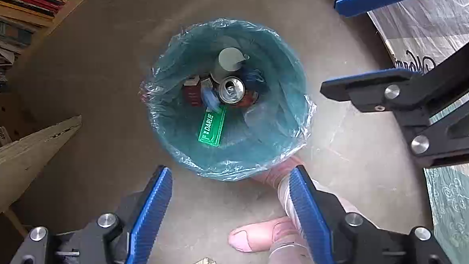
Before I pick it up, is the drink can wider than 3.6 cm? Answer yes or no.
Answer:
Yes.
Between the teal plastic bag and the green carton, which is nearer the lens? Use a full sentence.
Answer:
Weighing the green carton against the teal plastic bag for camera distance, the nearer is the teal plastic bag.
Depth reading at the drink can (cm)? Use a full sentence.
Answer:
Seen from the camera, the drink can lies at a depth of 48.2 cm.
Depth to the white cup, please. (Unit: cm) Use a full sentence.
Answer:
Relative to the camera, the white cup sits at a depth of 49.3 cm.
